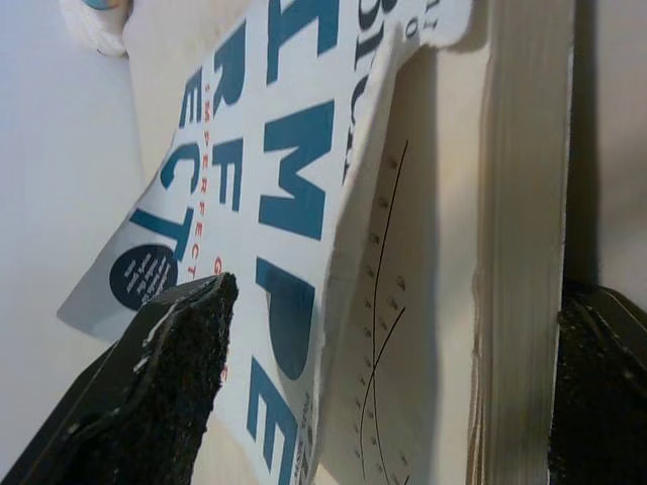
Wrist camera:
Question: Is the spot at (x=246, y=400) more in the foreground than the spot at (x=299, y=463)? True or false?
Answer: False

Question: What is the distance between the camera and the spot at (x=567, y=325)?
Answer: 0.075 metres

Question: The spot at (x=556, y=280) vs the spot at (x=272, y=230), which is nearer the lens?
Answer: The spot at (x=556, y=280)

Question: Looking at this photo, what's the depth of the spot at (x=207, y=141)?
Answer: 0.174 metres

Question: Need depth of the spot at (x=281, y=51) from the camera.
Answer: 0.112 metres

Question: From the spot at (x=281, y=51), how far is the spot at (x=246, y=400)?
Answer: 0.112 metres

